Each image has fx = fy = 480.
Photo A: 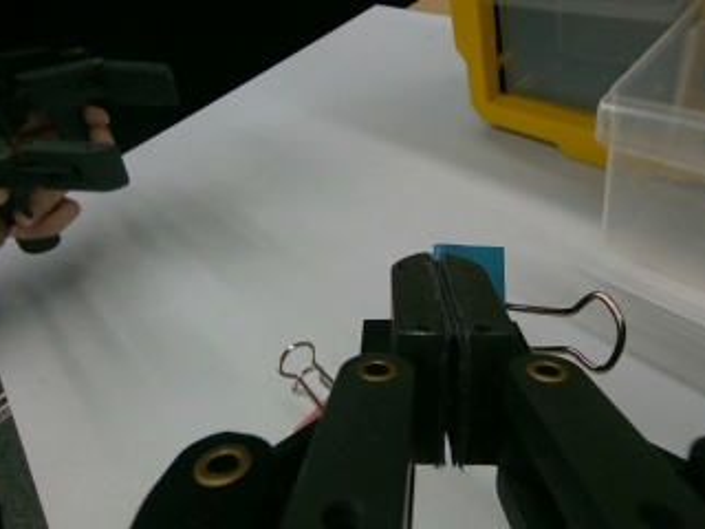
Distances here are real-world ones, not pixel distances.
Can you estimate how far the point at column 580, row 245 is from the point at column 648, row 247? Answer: approximately 1.7 inches
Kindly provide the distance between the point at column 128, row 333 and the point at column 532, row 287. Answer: approximately 9.6 inches
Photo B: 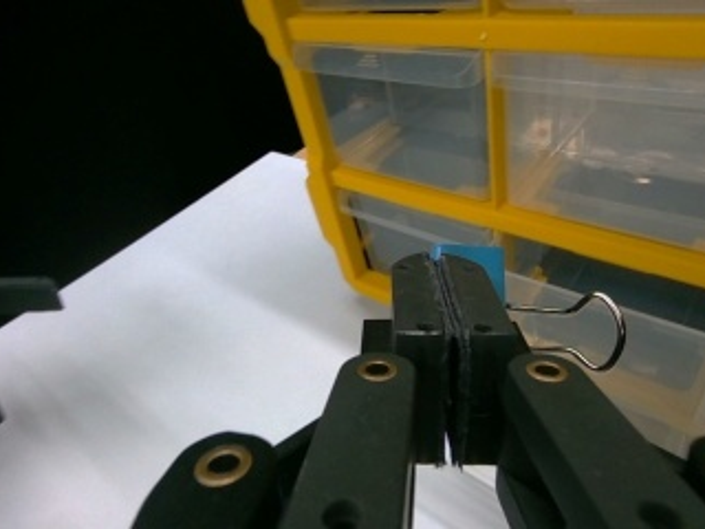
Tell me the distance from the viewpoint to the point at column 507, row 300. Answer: approximately 9.7 inches
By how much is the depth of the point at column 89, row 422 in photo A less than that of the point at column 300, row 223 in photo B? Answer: 9.1 inches
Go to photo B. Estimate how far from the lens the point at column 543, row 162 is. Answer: approximately 8.5 inches
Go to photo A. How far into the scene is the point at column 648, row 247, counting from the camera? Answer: approximately 8.2 inches
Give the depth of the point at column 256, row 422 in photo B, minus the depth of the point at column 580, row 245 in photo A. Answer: 3.3 inches
